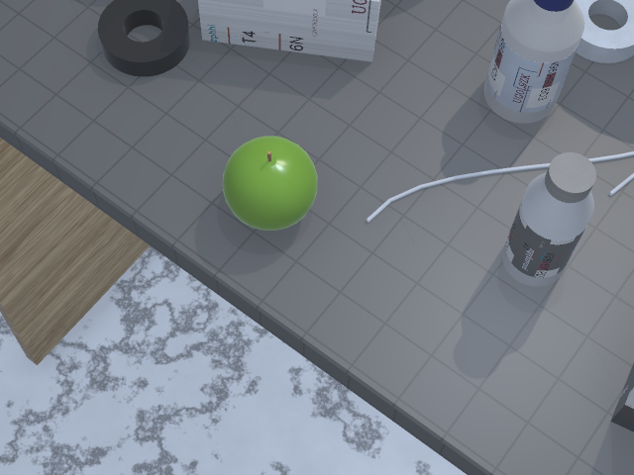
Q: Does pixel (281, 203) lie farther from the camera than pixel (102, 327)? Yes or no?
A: no
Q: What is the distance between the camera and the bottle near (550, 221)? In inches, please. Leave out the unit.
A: 27.7
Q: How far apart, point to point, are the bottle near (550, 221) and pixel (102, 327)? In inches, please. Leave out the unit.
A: 40.1
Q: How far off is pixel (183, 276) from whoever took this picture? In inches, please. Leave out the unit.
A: 64.4
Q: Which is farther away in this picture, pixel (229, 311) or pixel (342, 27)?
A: pixel (229, 311)
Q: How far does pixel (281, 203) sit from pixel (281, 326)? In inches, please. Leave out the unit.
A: 3.4
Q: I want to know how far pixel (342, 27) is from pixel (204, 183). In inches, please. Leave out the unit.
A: 6.4
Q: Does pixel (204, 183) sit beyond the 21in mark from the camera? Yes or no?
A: yes
